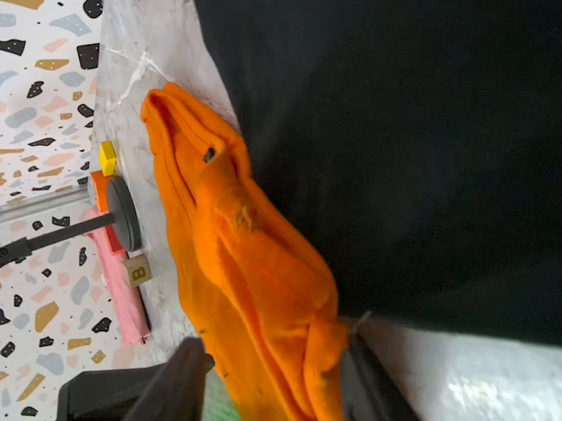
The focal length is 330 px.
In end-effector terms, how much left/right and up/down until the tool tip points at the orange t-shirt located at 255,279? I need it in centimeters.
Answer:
left: 0.7, up: 0.2
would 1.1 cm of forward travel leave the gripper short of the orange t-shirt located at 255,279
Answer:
yes
